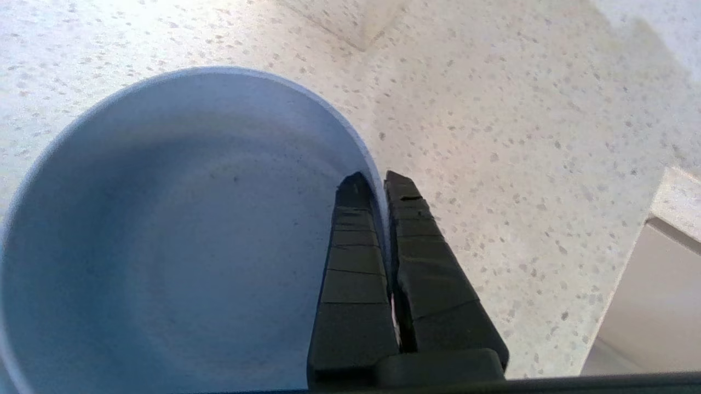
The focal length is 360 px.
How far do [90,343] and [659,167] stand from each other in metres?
0.268

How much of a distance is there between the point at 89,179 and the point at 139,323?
5.9cm

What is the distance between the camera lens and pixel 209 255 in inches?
6.05

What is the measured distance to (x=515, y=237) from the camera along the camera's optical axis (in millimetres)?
164

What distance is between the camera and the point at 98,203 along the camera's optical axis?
138 millimetres

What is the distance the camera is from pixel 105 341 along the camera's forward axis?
12.6 cm

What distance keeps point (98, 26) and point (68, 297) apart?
15.3 centimetres

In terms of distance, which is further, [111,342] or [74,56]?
[74,56]

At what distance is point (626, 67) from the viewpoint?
20.2 cm

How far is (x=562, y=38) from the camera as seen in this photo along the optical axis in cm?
20.7

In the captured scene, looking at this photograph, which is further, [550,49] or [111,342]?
[550,49]

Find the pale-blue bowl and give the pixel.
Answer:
[181,235]

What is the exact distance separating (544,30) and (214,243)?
220 mm

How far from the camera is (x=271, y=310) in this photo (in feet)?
0.493

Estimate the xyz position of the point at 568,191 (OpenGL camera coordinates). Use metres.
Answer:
(0.109, 0.007, -0.174)

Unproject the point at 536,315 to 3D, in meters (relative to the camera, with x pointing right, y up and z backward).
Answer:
(0.082, -0.048, -0.153)

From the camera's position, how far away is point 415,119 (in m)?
0.183
